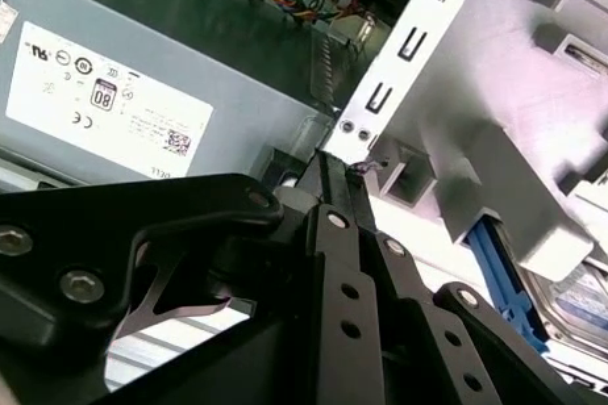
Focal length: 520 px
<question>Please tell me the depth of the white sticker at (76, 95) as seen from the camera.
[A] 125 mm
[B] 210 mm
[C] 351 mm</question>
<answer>B</answer>
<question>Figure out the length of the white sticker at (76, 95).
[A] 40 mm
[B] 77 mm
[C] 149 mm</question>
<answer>B</answer>
